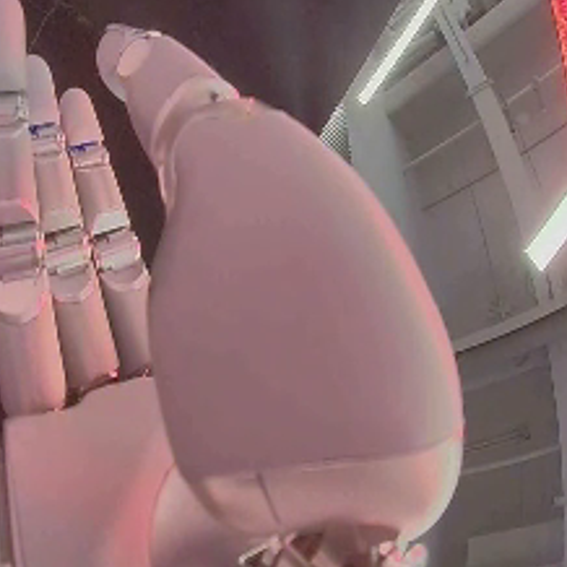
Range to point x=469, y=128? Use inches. Somewhere near 99.9 inches.
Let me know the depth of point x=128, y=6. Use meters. The depth is 0.769 meters.
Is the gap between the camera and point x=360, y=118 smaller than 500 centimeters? Yes
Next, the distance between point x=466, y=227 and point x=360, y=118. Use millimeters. Just about 1110 millimeters.
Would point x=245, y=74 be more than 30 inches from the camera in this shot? Yes
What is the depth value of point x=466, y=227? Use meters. It's about 2.656 meters away.
